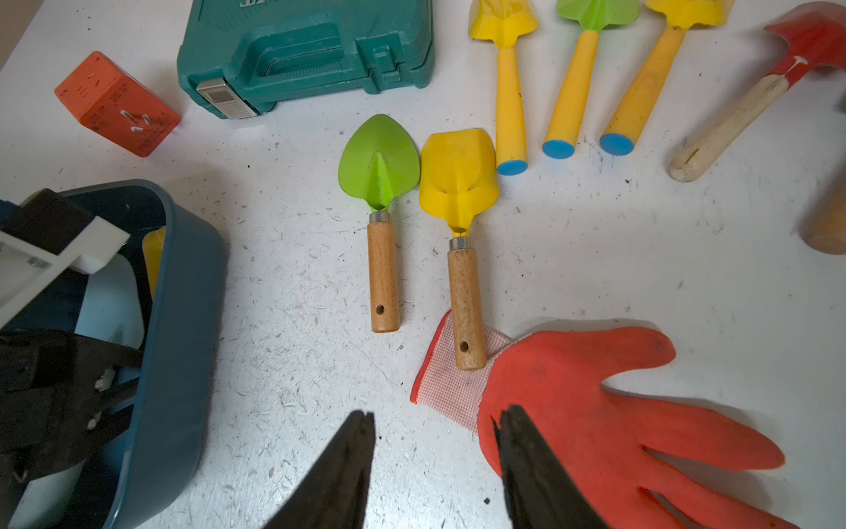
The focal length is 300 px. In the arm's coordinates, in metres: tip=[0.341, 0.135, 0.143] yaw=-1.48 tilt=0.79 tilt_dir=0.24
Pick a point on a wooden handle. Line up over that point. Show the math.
Wooden handle: pixel (468, 324)
Where the gripper would land: (456, 391)
Gap right in the image ≈ 0.010 m
Gap up in the image ≈ 0.042 m
Image right, in the arm's axes = (cos(yaw), sin(yaw)) = (cos(-1.48), sin(-1.48)) = (0.091, -0.996)
Image up, in the arm's axes = (-sin(yaw), cos(yaw)) = (0.996, 0.091)
Move = gap right * image right + gap up * image up = 0.010 * (0.091, -0.996) + 0.042 * (0.996, 0.091) = (0.043, -0.006) m
New position = tip + move = (0.341, 0.135) + (0.043, -0.006) = (0.384, 0.129) m
Length of the move = sqrt(0.043^2 + (-0.006)^2) = 0.043 m
Lined up before the move (within 0.02 m)? 0.043 >= 0.02, so no
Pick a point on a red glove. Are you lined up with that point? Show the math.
Red glove: pixel (600, 428)
Where the gripper would land: (456, 391)
Gap right in the image ≈ 0.091 m
Gap up in the image ≈ -0.018 m
Image right, in the arm's axes = (cos(yaw), sin(yaw)) = (cos(-1.48), sin(-1.48)) = (0.091, -0.996)
Image up, in the arm's axes = (-sin(yaw), cos(yaw)) = (0.996, 0.091)
Move = gap right * image right + gap up * image up = 0.091 * (0.091, -0.996) + (-0.018) * (0.996, 0.091) = (-0.010, -0.092) m
New position = tip + move = (0.341, 0.135) + (-0.010, -0.092) = (0.331, 0.043) m
Length of the move = sqrt((-0.010)^2 + (-0.092)^2) = 0.093 m
Lined up (within 0.02 m)? 0.093 >= 0.02, so no
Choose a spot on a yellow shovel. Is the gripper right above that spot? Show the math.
Yellow shovel: pixel (500, 19)
Where the gripper would land: (456, 391)
Gap right in the image ≈ 0.047 m
Gap up in the image ≈ 0.295 m
Image right, in the arm's axes = (cos(yaw), sin(yaw)) = (cos(-1.48), sin(-1.48)) = (0.091, -0.996)
Image up, in the arm's axes = (-sin(yaw), cos(yaw)) = (0.996, 0.091)
Move = gap right * image right + gap up * image up = 0.047 * (0.091, -0.996) + 0.295 * (0.996, 0.091) = (0.298, -0.020) m
New position = tip + move = (0.341, 0.135) + (0.298, -0.020) = (0.639, 0.115) m
Length of the move = sqrt(0.298^2 + (-0.020)^2) = 0.299 m
Lined up (within 0.02 m)? 0.299 >= 0.02, so no
